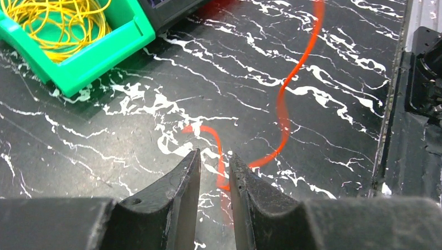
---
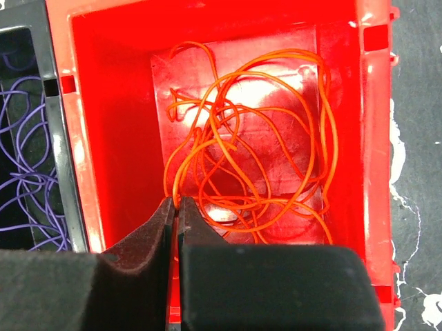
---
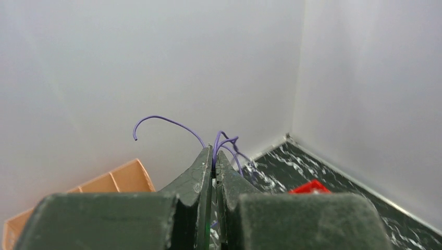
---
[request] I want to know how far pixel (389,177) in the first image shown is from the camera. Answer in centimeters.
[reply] 26.2 centimeters
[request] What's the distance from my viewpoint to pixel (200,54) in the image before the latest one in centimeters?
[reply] 18.0 centimeters
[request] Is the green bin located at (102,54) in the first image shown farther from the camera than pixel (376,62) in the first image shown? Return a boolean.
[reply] false
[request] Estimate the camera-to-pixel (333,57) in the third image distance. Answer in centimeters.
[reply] 78.0 centimeters
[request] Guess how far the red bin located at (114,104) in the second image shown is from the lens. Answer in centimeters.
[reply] 13.9 centimeters
